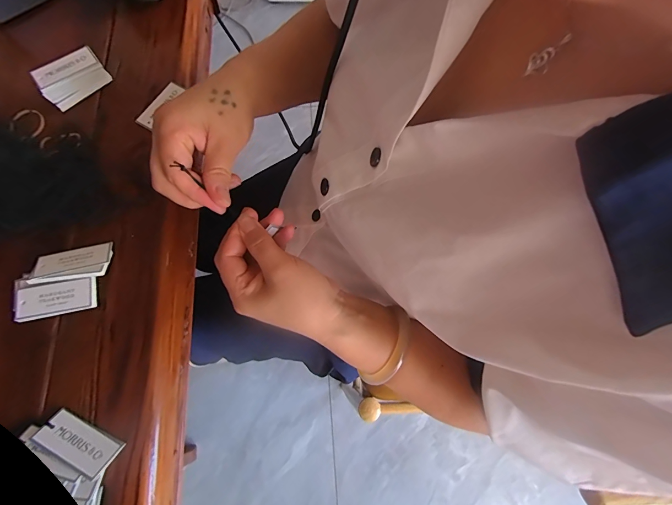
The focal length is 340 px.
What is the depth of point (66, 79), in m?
0.324
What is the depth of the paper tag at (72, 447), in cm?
24.4
